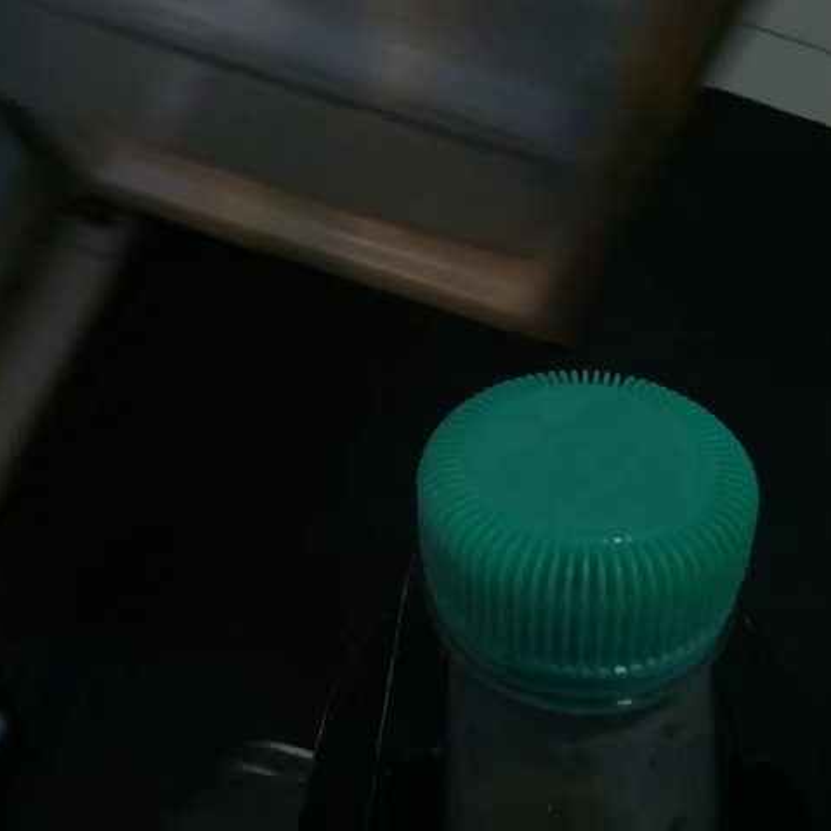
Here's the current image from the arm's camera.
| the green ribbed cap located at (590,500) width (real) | 0.03 metres |
